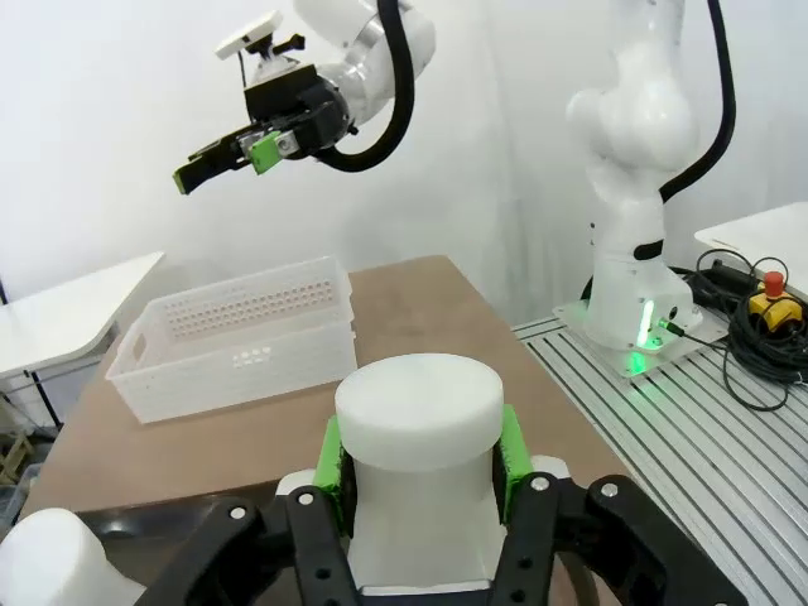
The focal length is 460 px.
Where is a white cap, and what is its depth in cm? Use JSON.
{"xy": [419, 410], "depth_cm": 11.9}
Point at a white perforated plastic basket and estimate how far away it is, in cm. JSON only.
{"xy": [265, 314], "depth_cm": 63.4}
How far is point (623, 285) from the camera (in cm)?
65.4
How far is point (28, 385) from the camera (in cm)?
153.8
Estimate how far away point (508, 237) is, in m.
1.617
